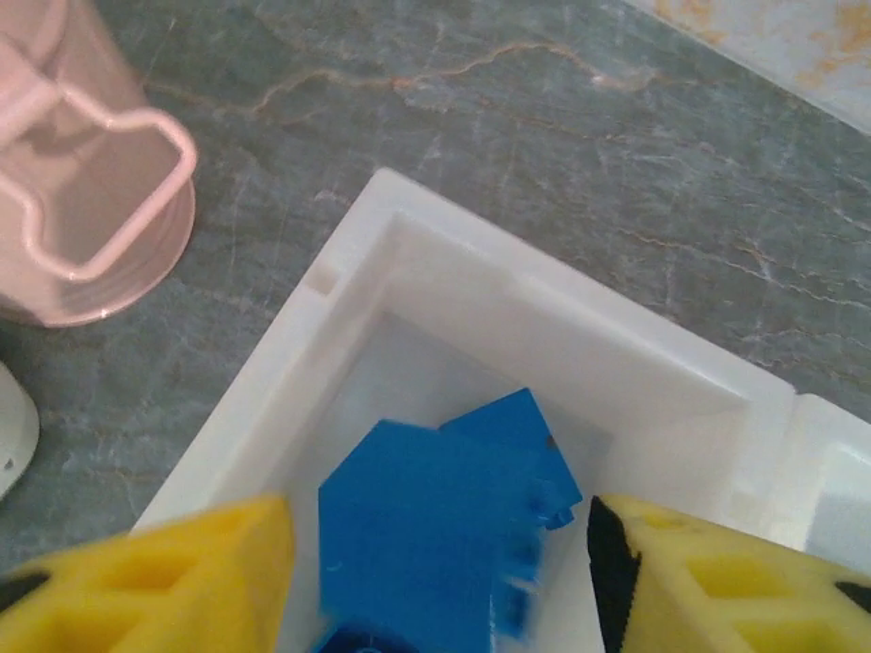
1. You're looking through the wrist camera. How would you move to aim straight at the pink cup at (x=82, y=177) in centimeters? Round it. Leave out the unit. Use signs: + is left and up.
10, 5
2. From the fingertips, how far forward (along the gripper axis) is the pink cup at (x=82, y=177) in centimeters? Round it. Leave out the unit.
7
